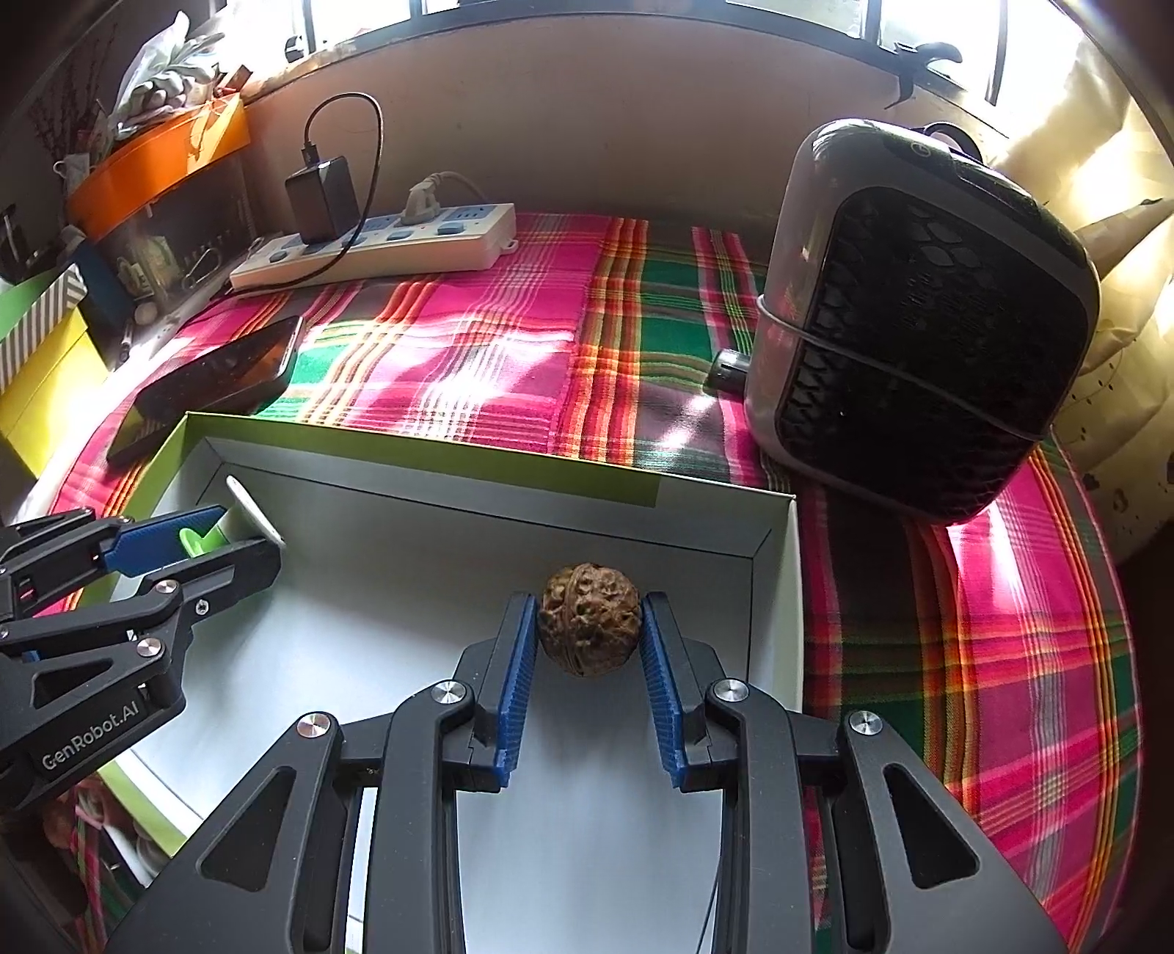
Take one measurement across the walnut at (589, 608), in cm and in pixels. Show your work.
Actual size ≈ 2.9 cm
Edges: (589, 563), (589, 676)
Size in pixels = 676 - 563 = 113 px
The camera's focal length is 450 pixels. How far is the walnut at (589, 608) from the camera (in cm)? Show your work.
Distance = focal length × actual size / size in pixels = 450 × 2.9 / 113 = 11.5 cm
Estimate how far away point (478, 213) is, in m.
0.277
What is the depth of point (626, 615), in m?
0.108
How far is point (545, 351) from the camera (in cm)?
21.1
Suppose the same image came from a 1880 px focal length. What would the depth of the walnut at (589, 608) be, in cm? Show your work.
Distance = focal length × actual size / size in pixels = 1880 × 2.9 / 113 = 48.2 cm
